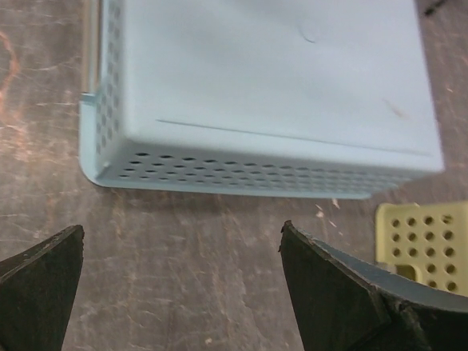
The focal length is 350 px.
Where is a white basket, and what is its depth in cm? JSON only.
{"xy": [258, 97], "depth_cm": 21.7}
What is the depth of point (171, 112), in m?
0.192
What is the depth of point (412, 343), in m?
0.063
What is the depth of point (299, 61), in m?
0.235
